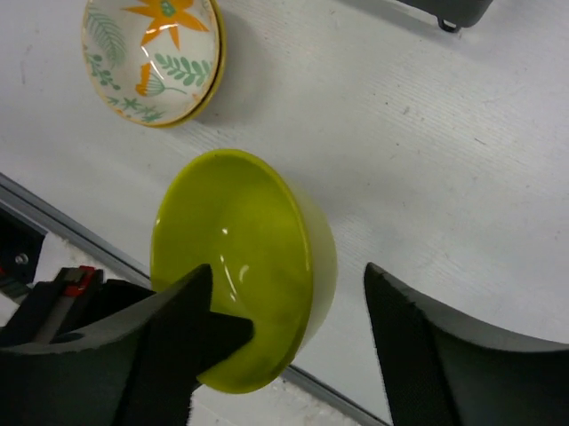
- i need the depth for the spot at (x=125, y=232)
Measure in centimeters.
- 38.2cm
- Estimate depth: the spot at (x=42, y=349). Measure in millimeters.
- 62mm
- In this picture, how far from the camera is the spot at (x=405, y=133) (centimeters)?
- 29.0cm
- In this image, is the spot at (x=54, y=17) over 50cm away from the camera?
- no
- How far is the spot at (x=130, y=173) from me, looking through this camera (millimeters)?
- 365mm
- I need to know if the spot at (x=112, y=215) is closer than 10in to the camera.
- no
